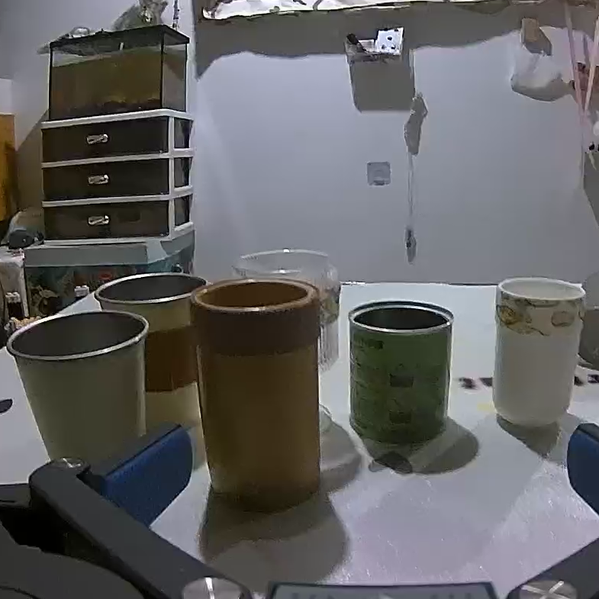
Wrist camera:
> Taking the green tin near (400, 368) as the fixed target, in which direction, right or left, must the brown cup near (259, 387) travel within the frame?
Right.
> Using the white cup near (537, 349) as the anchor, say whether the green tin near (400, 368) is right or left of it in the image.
Left.
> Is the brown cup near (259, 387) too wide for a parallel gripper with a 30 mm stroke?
Yes.
